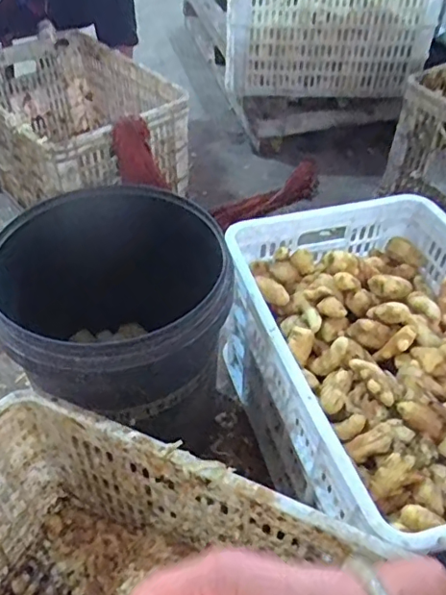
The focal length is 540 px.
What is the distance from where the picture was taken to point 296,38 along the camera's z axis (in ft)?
4.248

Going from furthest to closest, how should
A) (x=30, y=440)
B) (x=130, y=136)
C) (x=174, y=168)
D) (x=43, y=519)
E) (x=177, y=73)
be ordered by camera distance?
(x=177, y=73) > (x=174, y=168) > (x=130, y=136) > (x=43, y=519) > (x=30, y=440)

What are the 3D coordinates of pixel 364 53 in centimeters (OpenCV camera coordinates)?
(33.3, -57.6, 132.5)

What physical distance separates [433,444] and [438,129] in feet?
2.385

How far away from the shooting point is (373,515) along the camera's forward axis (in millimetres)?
526

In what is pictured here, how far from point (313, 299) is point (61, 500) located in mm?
472

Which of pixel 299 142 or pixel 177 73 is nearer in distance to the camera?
pixel 299 142

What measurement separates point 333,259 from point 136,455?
0.433 m

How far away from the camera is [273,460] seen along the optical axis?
0.832 metres

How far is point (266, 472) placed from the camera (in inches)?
34.33

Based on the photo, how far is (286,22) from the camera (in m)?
1.267

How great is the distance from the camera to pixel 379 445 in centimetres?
68.5

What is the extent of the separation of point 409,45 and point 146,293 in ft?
2.921

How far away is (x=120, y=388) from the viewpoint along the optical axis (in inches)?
25.21

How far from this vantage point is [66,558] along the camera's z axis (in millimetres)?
733

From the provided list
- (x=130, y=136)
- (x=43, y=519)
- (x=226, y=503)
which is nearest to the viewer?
(x=226, y=503)

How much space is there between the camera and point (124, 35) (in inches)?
53.59

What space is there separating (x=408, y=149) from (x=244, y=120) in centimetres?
48.0

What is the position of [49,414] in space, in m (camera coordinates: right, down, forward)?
(-0.200, 0.135, 0.612)

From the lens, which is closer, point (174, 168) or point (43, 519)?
point (43, 519)

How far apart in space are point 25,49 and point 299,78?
2.196ft

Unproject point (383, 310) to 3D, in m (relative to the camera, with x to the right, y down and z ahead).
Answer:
(0.218, 0.019, 0.754)
